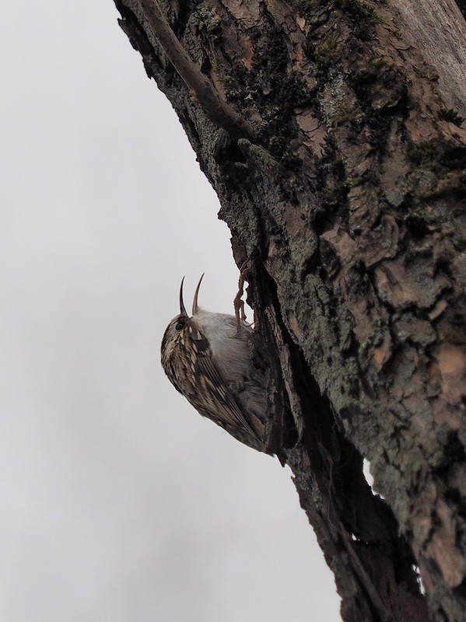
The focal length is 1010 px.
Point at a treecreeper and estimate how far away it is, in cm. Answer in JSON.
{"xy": [219, 371], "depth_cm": 45.3}
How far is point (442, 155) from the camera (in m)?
0.287
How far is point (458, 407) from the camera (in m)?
0.261
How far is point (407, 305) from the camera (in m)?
0.275
